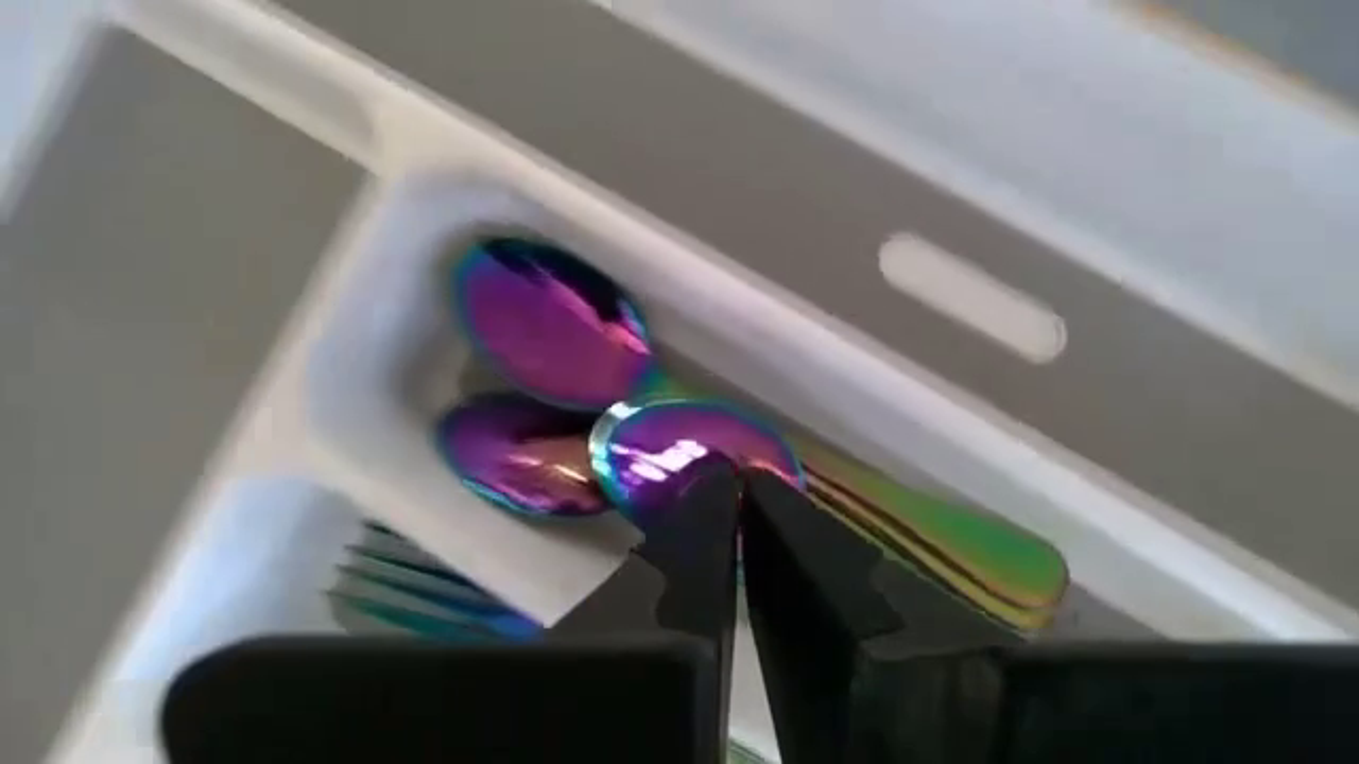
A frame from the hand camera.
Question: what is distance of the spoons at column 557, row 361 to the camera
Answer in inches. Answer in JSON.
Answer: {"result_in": 5.1}

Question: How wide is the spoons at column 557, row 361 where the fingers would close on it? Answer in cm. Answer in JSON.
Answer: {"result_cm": 2.7}

